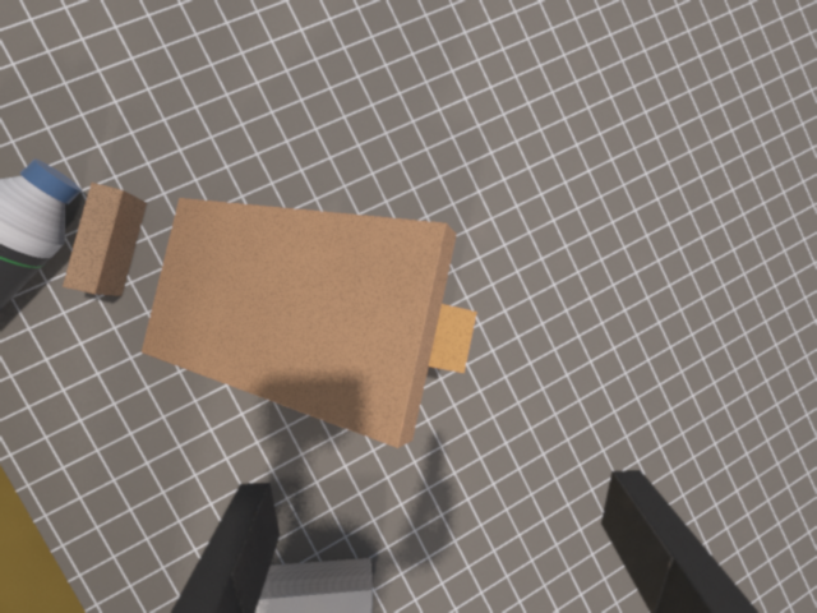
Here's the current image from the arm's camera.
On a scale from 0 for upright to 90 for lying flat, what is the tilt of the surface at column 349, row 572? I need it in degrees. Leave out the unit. 0
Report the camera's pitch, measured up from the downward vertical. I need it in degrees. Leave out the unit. 8
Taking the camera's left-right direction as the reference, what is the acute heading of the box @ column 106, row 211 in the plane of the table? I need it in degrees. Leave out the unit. 77
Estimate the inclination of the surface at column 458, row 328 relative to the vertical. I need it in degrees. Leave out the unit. 90
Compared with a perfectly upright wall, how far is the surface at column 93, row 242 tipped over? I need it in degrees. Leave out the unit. 90
